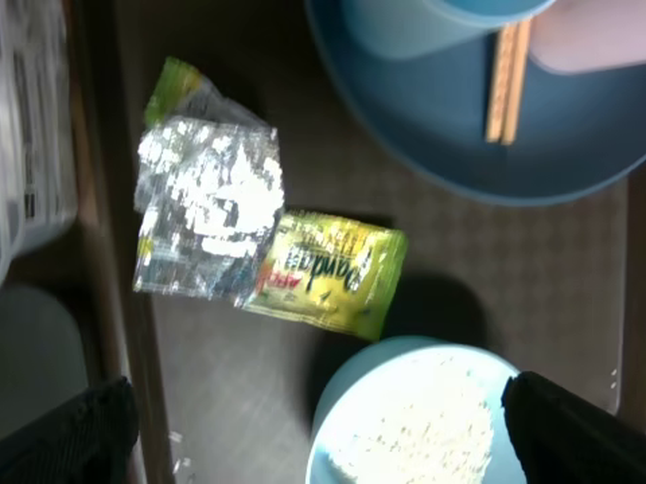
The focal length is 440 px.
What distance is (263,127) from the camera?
0.578 feet

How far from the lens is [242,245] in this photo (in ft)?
0.675

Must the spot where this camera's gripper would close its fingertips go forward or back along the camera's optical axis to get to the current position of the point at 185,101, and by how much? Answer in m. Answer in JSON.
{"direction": "forward", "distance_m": 0.070}

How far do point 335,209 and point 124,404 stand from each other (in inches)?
5.95

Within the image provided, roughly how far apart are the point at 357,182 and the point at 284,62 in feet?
0.223

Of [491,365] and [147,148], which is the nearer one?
[147,148]

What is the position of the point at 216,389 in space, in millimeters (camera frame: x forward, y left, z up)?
(223, 55, -76)

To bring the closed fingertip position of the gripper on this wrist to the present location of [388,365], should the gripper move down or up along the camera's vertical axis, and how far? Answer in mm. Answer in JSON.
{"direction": "down", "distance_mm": 20}

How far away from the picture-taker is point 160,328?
0.214 metres

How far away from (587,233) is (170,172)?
0.760 ft

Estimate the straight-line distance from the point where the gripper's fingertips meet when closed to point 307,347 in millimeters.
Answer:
137

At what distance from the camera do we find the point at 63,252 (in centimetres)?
20.2

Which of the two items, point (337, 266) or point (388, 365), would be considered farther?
point (337, 266)

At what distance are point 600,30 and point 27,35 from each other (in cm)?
21.5

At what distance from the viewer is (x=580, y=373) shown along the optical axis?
10.51 inches

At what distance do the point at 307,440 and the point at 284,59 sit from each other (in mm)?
198

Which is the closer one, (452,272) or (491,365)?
(491,365)

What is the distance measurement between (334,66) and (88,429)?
152mm

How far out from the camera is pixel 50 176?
0.529ft

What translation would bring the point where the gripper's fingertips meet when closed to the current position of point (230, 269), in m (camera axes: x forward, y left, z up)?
(0.111, 0.042, 0.021)

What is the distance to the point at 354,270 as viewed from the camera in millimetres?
221

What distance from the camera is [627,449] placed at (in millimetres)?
62

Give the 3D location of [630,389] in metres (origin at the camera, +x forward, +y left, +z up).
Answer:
(0.270, -0.191, -0.091)

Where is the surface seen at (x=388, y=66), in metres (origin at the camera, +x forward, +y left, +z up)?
(0.216, -0.032, 0.087)

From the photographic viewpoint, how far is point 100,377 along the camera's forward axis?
212 mm
